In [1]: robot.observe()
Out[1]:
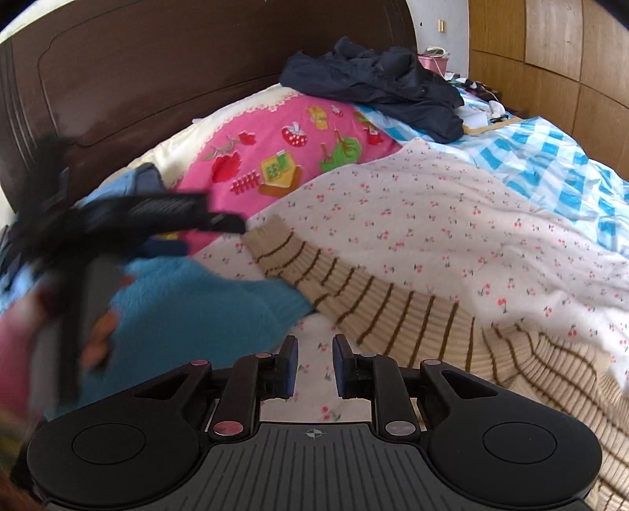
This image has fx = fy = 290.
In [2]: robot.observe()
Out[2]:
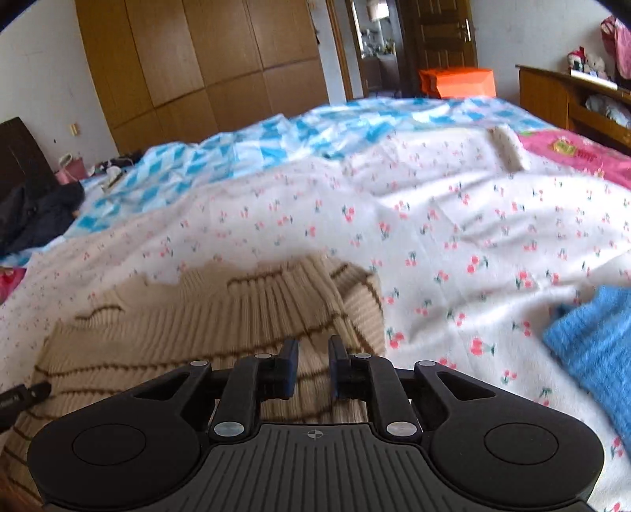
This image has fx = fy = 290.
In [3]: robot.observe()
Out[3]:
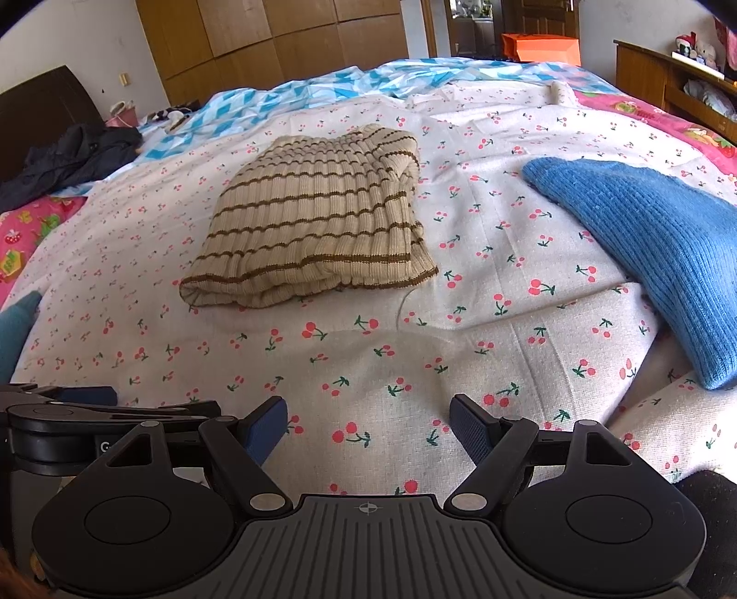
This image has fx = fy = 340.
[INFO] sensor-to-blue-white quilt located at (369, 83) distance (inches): 30.2
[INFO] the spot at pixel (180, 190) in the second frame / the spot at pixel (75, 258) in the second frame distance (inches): 10.6
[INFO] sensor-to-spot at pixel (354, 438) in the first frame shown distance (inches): 2.1
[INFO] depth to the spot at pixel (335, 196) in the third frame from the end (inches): 18.0
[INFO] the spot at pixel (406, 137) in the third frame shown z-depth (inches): 12.4
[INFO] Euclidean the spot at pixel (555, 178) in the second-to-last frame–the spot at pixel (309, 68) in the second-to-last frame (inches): 80.1
